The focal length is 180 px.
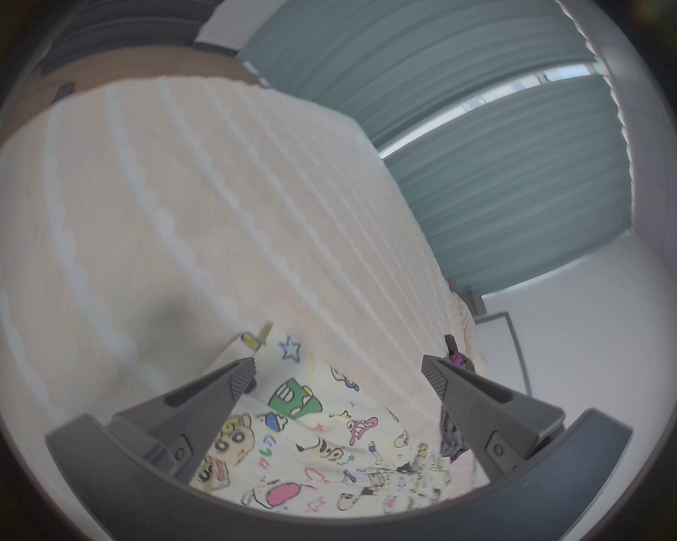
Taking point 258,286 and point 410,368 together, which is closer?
point 258,286

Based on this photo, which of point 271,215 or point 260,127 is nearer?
point 271,215

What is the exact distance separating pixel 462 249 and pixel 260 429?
6.197ft

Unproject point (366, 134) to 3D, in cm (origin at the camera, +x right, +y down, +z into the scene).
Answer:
(21.8, -102.9, 117.6)

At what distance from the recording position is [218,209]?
15.5cm

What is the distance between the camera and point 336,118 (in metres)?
0.633

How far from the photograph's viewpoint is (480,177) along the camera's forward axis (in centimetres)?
107.3

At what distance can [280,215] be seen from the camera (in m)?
0.218

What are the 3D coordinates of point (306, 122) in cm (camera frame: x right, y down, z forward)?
(-7.9, -38.5, 39.0)

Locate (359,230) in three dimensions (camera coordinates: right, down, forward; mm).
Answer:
(46, -83, 375)

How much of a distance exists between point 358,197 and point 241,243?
1.146ft

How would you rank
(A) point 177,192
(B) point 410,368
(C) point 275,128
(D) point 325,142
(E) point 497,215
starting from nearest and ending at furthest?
1. (A) point 177,192
2. (C) point 275,128
3. (B) point 410,368
4. (D) point 325,142
5. (E) point 497,215

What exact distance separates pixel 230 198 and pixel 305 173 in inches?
6.68

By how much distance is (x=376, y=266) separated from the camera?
1.244 feet

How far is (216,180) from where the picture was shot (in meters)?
0.160

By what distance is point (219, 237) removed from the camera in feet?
0.487

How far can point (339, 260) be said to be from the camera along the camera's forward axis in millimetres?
282

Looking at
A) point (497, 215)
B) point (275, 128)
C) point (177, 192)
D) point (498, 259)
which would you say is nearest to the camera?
point (177, 192)

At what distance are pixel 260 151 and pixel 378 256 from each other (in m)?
0.306

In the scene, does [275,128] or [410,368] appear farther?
[410,368]

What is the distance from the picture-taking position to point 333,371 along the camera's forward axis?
0.606 ft

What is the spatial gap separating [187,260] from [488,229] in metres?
1.882

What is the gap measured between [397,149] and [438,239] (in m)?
0.858
